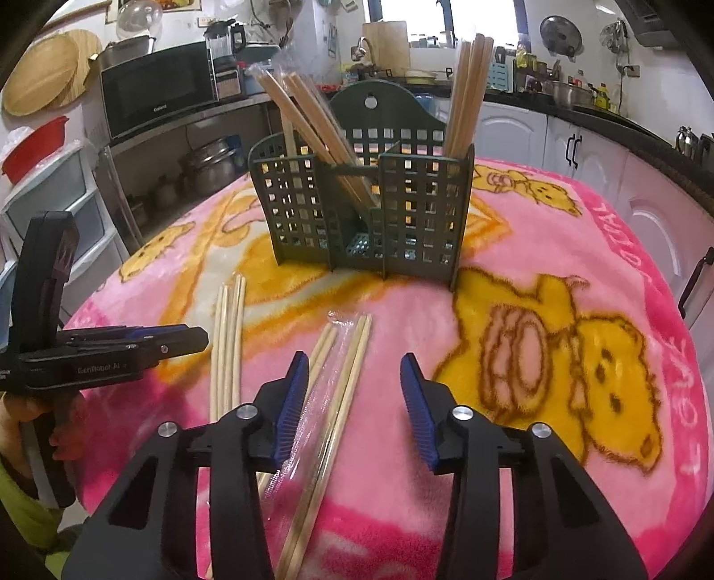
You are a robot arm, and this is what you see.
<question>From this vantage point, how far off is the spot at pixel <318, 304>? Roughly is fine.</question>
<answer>219 millimeters</answer>
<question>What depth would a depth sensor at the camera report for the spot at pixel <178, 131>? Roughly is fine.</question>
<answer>945 millimeters</answer>
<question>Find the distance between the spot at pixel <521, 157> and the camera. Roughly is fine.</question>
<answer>1046 millimeters</answer>
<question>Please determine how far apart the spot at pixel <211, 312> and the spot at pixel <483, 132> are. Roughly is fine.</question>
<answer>1390 millimeters</answer>
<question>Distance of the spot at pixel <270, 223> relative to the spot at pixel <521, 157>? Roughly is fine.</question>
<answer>1353 millimeters</answer>
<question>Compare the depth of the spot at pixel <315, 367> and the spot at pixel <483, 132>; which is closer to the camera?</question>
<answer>the spot at pixel <315, 367></answer>
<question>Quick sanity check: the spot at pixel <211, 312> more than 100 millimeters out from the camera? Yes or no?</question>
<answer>yes</answer>
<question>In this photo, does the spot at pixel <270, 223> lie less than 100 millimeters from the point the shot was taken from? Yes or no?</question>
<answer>no</answer>
